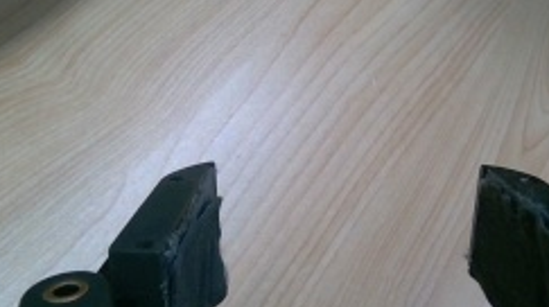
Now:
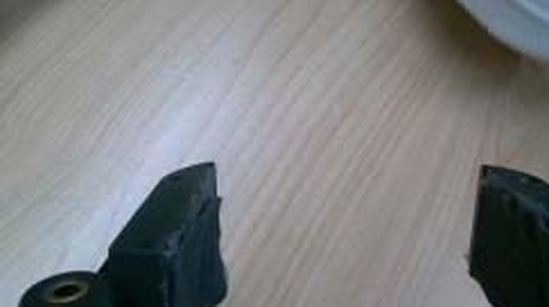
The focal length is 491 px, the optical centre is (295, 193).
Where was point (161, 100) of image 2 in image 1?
[215, 62]
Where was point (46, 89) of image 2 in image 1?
[114, 43]
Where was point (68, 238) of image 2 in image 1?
[127, 172]
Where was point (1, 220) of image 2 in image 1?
[70, 151]
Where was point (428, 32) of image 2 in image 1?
[463, 23]
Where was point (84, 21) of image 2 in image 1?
out of view
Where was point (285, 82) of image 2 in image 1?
[328, 56]
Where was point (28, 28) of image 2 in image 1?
out of view
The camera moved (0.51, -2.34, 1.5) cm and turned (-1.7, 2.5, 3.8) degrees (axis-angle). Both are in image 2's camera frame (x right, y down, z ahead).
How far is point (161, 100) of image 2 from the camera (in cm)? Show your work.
Same point in image 1: (215, 62)
Lens distortion: small
Without the rotation = (215, 62) rotated by (1.7, -2.5, -3.8) degrees = (183, 52)
Disparity in y = 52 - 100 = -48 px
Pixels from centre = 52 - 193 = -141 px
Depth = (focal length * move down - pixels from centre * move ahead) / disparity = (491 * (-2.34) - (-141) * 1.5) / (-48) = (-1148.94 - (-211.5)) / (-48) = -937.44 / (-48) = 19.5 cm
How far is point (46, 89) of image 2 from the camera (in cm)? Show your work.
Same point in image 1: (114, 43)
Lens distortion: small
Without the rotation = (114, 43) rotated by (1.7, -2.5, -3.8) degrees = (77, 38)
Disparity in y = 38 - 89 = -51 px
Pixels from centre = 38 - 193 = -155 px
Depth = (focal length * move down - pixels from centre * move ahead) / disparity = (491 * (-2.34) - (-155) * 1.5) / (-51) = (-1148.94 - (-232.5)) / (-51) = -916.44 / (-51) = 18.0 cm
